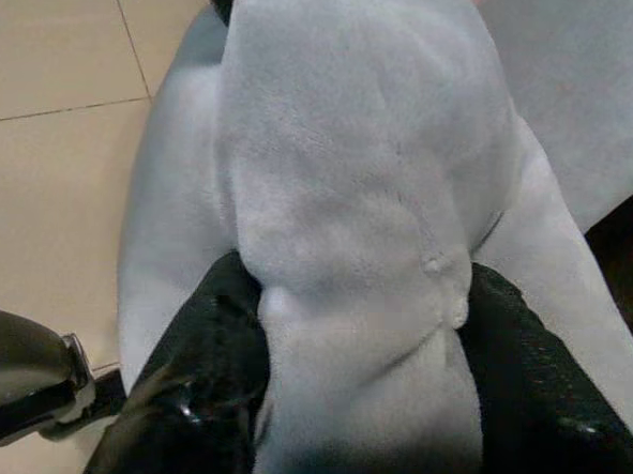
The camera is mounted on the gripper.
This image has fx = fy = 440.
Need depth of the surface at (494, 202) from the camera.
3.9 inches
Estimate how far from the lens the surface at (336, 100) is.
2.6 inches
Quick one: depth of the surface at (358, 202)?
2.7 inches
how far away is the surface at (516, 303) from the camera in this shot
2.9 inches
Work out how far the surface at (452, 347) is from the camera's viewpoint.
2.9 inches
